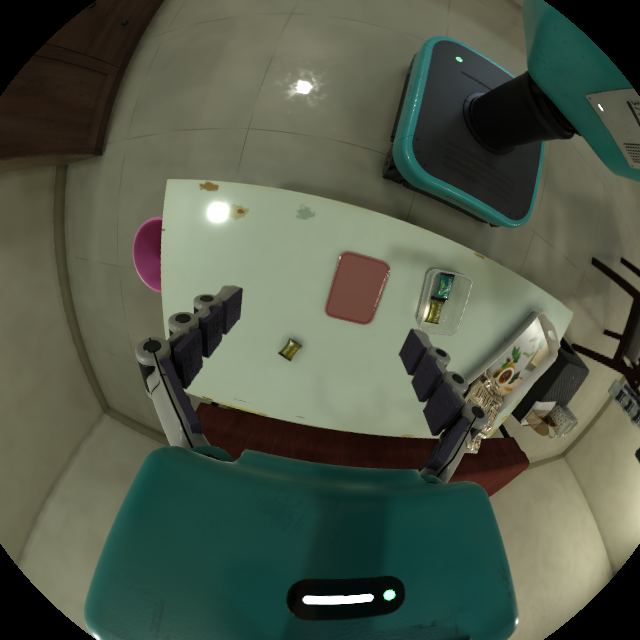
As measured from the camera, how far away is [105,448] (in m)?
1.072

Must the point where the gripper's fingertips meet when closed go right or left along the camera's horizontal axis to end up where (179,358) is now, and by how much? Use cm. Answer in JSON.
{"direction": "left", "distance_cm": 5.9}

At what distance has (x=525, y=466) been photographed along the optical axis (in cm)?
83.9

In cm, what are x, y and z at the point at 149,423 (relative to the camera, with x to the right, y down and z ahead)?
(-134.8, 81.8, 139.1)

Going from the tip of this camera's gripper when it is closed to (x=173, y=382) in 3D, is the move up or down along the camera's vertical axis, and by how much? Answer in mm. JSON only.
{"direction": "down", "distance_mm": 18}

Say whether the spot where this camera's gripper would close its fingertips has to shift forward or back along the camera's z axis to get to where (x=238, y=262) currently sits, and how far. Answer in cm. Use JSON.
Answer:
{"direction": "forward", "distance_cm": 25.0}

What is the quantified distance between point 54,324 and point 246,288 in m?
1.557

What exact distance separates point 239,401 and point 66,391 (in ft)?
5.310

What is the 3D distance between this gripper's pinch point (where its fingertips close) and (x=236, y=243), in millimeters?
311

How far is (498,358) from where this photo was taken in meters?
0.472

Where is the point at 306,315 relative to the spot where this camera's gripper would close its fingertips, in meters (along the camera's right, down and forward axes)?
(-0.029, -0.011, 0.293)

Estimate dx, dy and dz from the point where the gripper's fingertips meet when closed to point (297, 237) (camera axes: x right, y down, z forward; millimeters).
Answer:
(-41, -141, 228)

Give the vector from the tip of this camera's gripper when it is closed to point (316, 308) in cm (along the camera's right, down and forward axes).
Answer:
(-1.0, -2.4, 28.6)

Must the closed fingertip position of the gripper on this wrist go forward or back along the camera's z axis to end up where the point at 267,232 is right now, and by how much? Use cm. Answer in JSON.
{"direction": "forward", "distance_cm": 22.5}

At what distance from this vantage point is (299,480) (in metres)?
0.039

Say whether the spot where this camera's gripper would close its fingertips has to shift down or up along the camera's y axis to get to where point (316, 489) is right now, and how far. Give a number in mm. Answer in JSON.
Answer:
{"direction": "down", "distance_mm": 29}

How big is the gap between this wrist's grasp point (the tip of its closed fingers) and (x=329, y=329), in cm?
30.6

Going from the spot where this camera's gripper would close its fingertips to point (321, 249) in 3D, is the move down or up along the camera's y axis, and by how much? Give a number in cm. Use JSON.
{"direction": "up", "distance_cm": 12.2}

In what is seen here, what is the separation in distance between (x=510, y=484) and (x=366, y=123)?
127.09 inches

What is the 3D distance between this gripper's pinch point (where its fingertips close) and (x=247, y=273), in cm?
30.6
